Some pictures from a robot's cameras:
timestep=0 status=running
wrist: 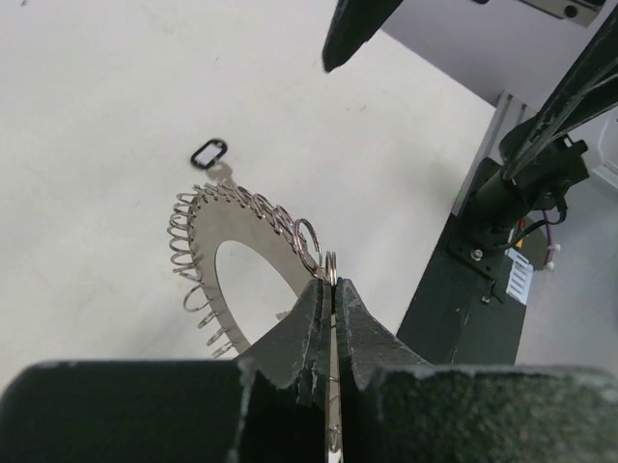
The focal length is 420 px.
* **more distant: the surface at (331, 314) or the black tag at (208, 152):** the black tag at (208, 152)
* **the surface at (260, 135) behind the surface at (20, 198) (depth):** 12.0 cm
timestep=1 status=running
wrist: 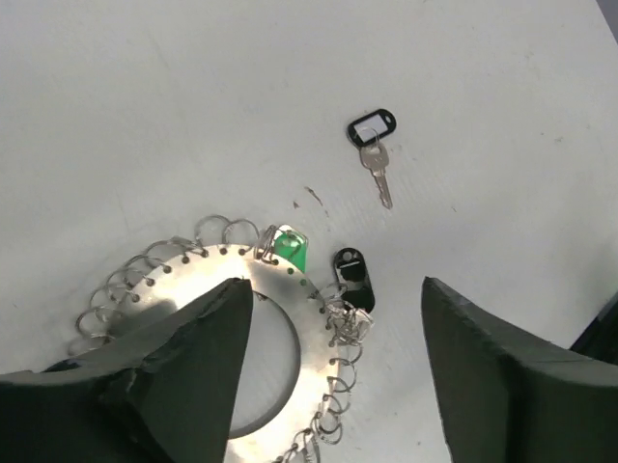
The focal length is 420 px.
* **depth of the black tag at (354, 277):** 28.0 cm
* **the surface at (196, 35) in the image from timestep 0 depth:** 53.5 cm
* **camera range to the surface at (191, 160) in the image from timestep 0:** 42.9 cm
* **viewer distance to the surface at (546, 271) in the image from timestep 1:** 35.5 cm
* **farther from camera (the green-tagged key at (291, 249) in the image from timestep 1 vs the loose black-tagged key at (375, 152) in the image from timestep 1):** the loose black-tagged key
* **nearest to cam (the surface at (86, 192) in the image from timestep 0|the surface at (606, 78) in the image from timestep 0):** the surface at (606, 78) in the image from timestep 0
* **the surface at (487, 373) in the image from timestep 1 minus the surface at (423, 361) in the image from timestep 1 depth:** -20.9 cm
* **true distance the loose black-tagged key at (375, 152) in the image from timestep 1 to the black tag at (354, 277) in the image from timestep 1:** 9.7 cm
